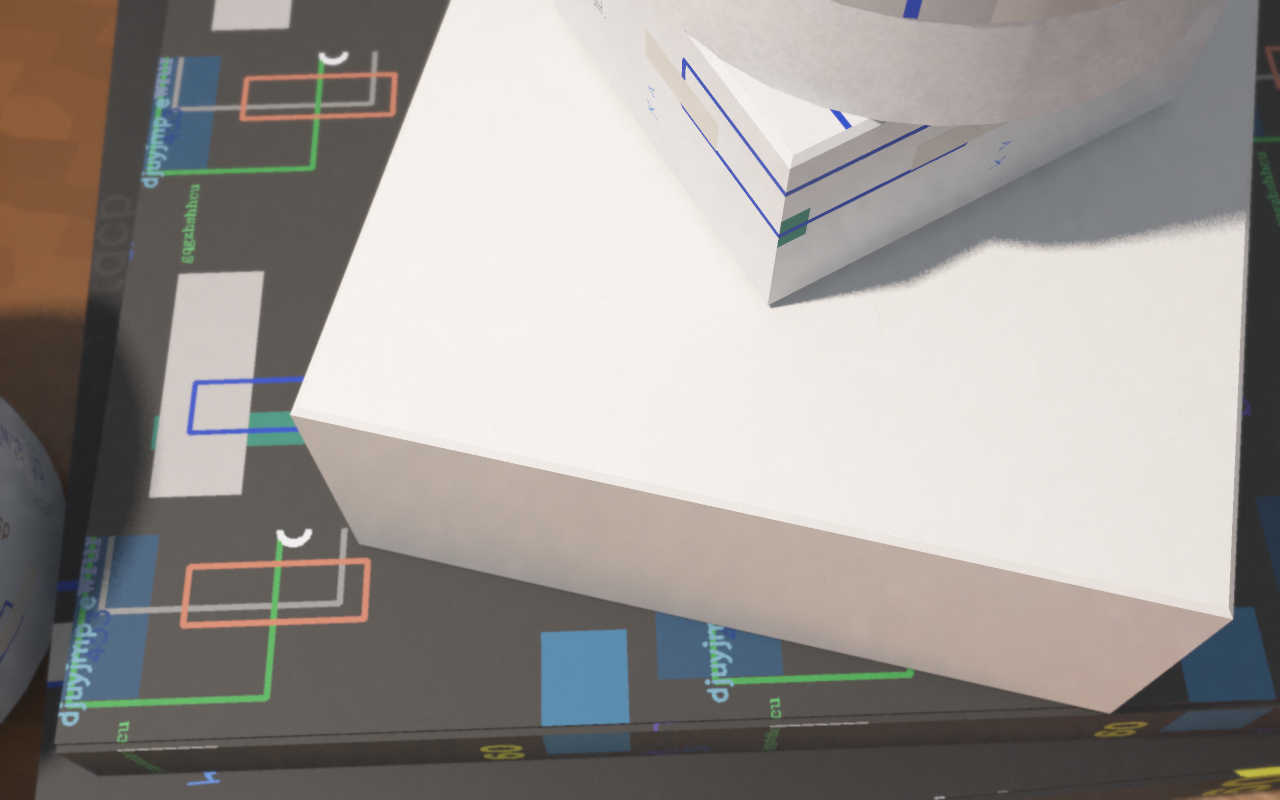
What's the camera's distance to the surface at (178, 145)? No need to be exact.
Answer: 0.22 m
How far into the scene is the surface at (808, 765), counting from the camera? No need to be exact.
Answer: 0.20 m
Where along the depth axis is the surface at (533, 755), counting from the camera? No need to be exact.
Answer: 0.19 m
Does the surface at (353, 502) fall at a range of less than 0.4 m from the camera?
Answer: Yes
